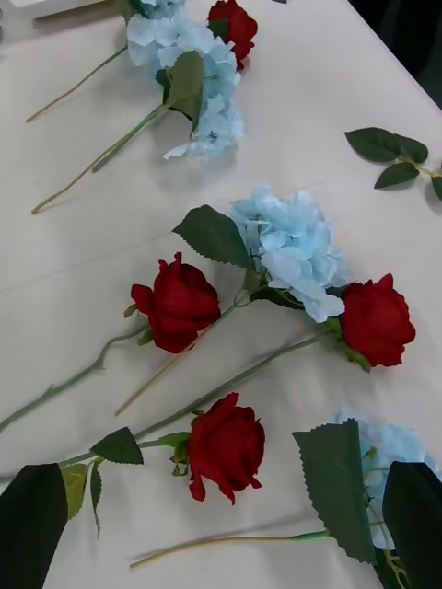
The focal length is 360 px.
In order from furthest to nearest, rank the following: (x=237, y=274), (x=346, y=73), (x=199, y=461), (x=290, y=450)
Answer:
(x=346, y=73), (x=237, y=274), (x=290, y=450), (x=199, y=461)

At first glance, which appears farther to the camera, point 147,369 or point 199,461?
point 147,369

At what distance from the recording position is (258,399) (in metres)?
0.36

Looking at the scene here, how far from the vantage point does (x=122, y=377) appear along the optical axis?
0.38m

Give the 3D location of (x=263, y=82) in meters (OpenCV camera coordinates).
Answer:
(0.070, -0.315, 0.529)

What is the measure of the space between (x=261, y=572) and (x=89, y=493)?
169 millimetres

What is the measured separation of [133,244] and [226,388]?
0.20 meters

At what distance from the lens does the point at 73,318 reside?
1.329 feet

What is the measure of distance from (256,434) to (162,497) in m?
0.12

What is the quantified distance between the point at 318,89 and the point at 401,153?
0.513 ft

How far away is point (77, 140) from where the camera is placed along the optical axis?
50.5 centimetres

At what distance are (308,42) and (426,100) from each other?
20.1 cm

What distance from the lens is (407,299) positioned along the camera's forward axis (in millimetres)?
393

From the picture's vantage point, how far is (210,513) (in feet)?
1.07

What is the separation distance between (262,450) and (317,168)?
0.35m

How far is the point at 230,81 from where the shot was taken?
418mm

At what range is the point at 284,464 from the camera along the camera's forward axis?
33.9 cm

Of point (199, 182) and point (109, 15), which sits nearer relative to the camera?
point (199, 182)

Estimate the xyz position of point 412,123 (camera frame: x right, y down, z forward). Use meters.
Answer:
(0.266, -0.233, 0.484)

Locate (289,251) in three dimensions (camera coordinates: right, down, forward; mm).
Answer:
(62, -37, 306)

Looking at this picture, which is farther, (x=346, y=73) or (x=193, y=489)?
(x=346, y=73)

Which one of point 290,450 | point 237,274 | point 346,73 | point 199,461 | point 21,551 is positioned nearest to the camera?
point 21,551

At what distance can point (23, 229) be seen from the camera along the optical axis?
1.490 feet
